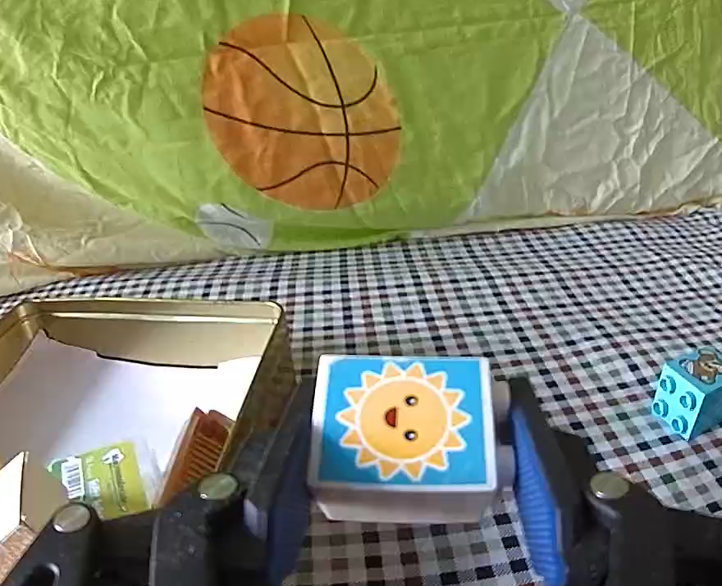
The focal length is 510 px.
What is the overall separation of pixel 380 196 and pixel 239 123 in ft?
0.423

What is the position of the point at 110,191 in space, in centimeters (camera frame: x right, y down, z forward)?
(-21.2, -8.2, 37.9)

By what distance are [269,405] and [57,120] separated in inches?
11.75

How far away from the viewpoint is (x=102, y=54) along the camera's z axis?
31.3 cm

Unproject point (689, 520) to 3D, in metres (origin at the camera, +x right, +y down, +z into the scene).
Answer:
(0.054, 0.040, 0.065)

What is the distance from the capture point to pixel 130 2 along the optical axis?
299mm

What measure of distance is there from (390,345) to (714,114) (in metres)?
0.440

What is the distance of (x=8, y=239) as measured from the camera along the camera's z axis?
0.378 metres

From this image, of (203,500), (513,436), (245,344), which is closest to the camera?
(203,500)

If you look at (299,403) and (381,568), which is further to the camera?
(381,568)

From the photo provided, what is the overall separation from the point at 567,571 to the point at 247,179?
36.3 cm

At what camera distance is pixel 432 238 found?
450 millimetres

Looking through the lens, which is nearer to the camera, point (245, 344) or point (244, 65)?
point (245, 344)

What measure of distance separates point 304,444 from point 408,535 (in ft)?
0.384

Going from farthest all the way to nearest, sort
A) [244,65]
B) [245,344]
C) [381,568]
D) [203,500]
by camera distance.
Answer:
1. [244,65]
2. [245,344]
3. [381,568]
4. [203,500]

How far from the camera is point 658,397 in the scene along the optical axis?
0.224 meters

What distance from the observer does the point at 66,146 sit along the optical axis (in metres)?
0.347

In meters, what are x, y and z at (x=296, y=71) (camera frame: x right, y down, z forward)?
(-0.051, -0.165, 0.349)

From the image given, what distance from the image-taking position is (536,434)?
90mm

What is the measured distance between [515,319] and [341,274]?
14.5 centimetres

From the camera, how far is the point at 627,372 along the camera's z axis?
0.858 ft

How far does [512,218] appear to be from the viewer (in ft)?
1.465

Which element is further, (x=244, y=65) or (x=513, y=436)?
(x=244, y=65)
